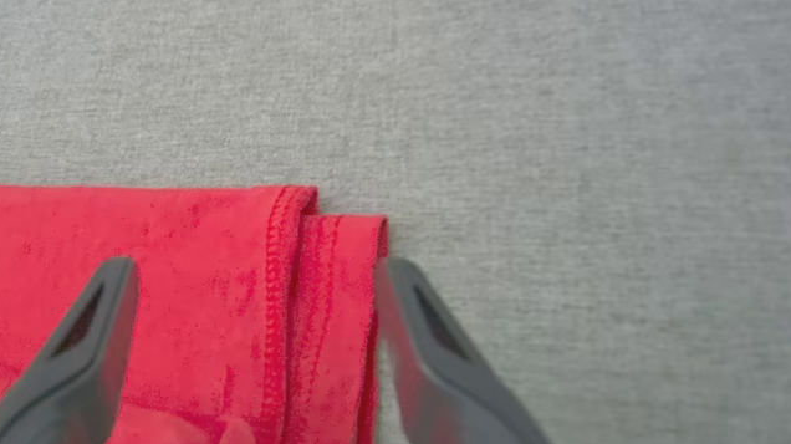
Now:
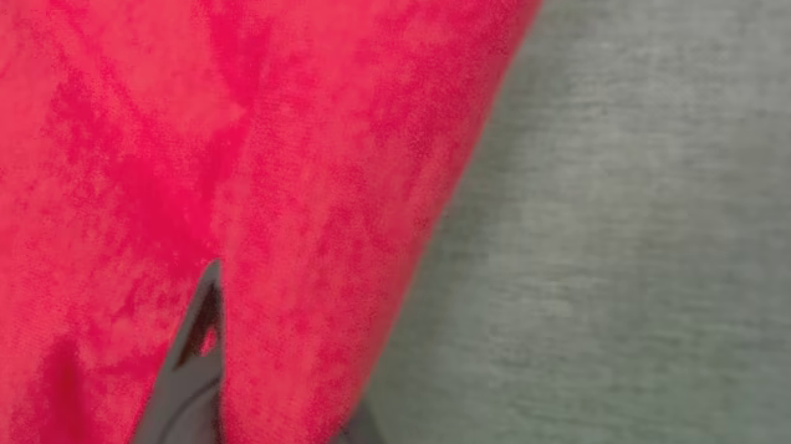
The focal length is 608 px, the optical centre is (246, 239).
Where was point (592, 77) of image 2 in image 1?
[454, 280]
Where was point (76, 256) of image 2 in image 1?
hidden
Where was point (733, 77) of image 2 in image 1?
[545, 282]
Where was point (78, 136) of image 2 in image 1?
hidden
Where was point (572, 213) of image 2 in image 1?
hidden
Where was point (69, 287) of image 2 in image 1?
hidden
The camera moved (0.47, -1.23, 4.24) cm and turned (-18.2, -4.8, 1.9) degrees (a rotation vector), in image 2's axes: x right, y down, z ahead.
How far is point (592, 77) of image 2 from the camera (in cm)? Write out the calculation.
In image 1: (454, 280)
Lens distortion: small
Corrected for the turn = (454, 280) rotated by (18.2, 4.8, -1.9) degrees = (519, 73)
Parallax in x = 519 - 592 = -73 px
Pixels from centre = 519 - 246 = 273 px
Depth = (focal length * move right - pixels from centre * move ahead) / parallax = (608 * 0.47 - 273 * 4.24) / (-73) = (285.76 - 1157.52) / (-73) = -871.76 / (-73) = 11.9 cm
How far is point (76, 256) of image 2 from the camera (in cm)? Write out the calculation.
In image 1: hidden, so can't triangulate
Depth ≈ 12.8 cm
